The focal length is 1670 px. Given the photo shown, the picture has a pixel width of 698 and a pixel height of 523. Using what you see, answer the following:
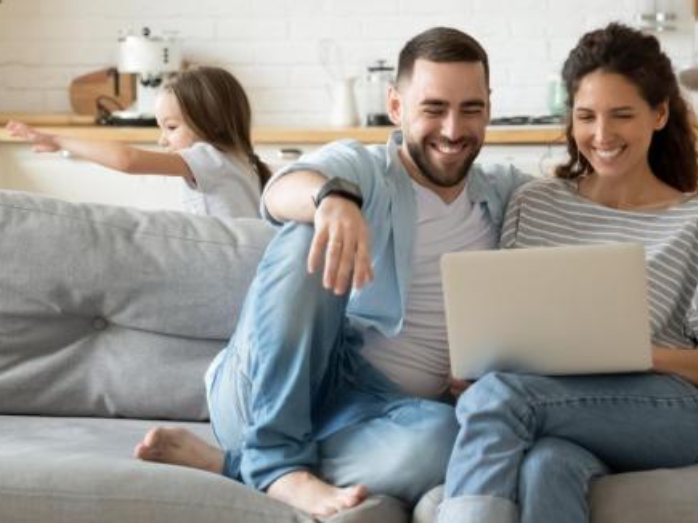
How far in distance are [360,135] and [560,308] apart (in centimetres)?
304

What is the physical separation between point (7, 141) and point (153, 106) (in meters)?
0.53

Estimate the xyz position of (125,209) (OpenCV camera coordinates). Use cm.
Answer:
(-41, -10, 307)

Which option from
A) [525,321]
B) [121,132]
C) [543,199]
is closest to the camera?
[525,321]

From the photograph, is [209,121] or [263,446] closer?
[263,446]

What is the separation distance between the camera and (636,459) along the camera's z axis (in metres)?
2.47

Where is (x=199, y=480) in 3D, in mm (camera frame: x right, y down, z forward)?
(-221, 325, 2501)

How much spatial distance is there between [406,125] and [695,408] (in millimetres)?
679

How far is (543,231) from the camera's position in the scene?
280cm

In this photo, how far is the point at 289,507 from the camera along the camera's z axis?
8.04 ft

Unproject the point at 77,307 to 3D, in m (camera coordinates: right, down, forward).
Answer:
(-0.48, 0.08, 2.99)

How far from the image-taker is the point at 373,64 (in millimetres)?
5955

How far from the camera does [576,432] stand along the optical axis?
8.02 feet

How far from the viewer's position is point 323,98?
602cm

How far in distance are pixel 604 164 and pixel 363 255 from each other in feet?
1.87

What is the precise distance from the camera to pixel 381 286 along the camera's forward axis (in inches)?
107

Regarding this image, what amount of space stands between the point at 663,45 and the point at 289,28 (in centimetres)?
133

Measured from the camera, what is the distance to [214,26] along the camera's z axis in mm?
6038

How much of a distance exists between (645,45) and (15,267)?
117 centimetres

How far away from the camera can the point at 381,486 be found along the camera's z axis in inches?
98.1

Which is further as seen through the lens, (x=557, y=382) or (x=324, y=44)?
(x=324, y=44)

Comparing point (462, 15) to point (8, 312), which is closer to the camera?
point (8, 312)

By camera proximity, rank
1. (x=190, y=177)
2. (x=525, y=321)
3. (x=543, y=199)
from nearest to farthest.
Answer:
(x=525, y=321) < (x=543, y=199) < (x=190, y=177)
